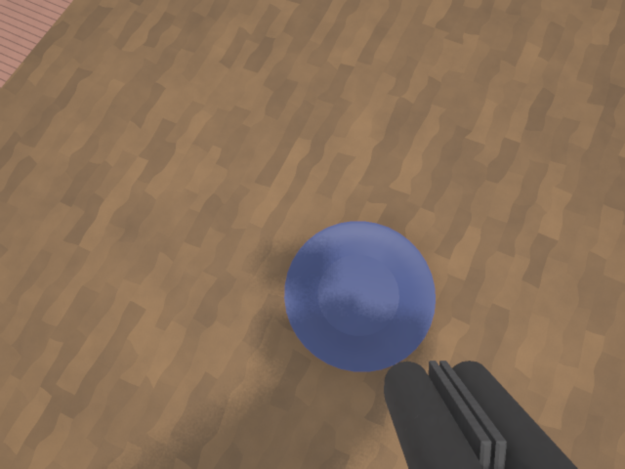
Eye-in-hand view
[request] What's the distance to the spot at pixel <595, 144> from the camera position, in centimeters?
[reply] Close to 41.3 cm.
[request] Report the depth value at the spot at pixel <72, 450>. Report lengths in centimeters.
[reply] Around 34.9 cm.
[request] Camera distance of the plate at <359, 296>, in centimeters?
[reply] Approximately 37.4 cm.
